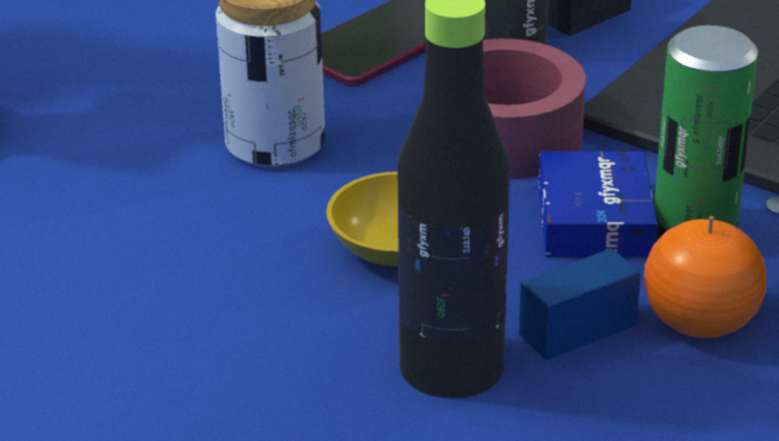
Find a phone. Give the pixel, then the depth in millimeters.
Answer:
(374,42), 1343 millimeters

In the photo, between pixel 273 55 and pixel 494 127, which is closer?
pixel 494 127

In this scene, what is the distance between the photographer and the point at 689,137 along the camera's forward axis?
1.083m

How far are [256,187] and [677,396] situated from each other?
332 mm

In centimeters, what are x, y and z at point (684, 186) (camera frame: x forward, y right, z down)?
(110.2, 18.0, -2.1)

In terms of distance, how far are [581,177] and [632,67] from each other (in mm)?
177

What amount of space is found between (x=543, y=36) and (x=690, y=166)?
0.862 ft

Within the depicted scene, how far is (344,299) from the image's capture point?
42.97 inches

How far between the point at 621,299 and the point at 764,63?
0.330 m

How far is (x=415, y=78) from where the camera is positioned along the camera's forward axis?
4.312ft

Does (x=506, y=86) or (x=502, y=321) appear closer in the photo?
(x=502, y=321)

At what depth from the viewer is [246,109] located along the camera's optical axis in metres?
1.188

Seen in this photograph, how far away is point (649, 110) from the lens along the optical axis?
1.249 m

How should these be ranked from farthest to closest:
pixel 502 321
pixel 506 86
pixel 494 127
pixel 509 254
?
1. pixel 506 86
2. pixel 509 254
3. pixel 502 321
4. pixel 494 127

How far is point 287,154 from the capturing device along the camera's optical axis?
120.5 centimetres

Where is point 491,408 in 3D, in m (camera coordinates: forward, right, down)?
(1.005, 0.057, 0.104)

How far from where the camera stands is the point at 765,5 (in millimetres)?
1376

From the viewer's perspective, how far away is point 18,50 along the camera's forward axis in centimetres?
135.6

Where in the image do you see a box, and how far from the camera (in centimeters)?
[596,204], 112.6 centimeters
